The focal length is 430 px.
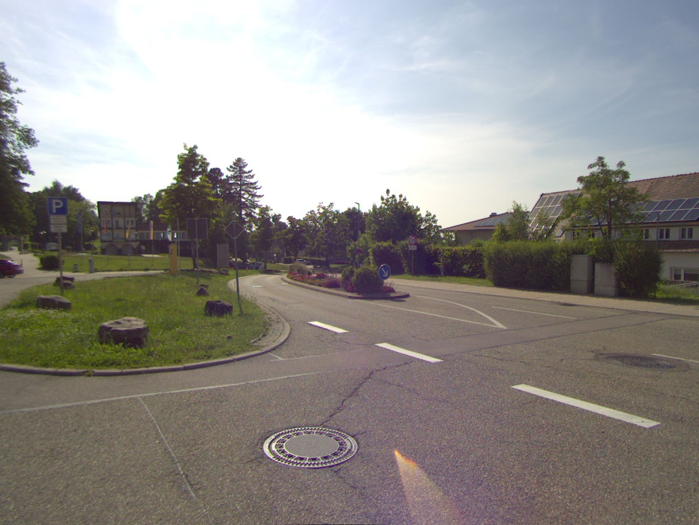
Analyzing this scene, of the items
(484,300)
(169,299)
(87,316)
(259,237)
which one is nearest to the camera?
(87,316)

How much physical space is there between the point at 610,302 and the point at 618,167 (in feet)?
23.0

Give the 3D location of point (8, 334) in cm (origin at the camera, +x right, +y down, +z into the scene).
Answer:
(-530, 107, 655)

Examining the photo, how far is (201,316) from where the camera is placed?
915 centimetres

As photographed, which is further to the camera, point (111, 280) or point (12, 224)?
point (12, 224)

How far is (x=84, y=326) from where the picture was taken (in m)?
6.90

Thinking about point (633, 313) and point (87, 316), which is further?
point (633, 313)

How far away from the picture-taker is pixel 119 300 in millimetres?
10496

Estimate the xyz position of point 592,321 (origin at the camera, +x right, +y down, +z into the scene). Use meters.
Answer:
(5.80, 1.36, 10.42)

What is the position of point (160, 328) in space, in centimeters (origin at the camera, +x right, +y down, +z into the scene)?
(-340, 114, 764)

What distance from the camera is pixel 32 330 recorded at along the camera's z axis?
23.2 feet

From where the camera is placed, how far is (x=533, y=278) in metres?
19.7

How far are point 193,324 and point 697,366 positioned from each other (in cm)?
832

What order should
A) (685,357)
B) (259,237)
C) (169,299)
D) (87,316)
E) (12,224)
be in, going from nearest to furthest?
1. (685,357)
2. (87,316)
3. (169,299)
4. (12,224)
5. (259,237)

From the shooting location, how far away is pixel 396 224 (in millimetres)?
45779

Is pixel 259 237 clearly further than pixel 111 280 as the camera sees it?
Yes

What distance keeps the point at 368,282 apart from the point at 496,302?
17.0 ft

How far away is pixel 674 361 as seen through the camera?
6616 millimetres

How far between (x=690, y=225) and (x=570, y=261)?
2378 centimetres

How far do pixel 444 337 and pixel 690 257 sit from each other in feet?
116

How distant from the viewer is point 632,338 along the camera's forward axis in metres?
8.32

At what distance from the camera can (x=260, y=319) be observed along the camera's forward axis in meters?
9.42

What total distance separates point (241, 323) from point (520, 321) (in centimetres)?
660
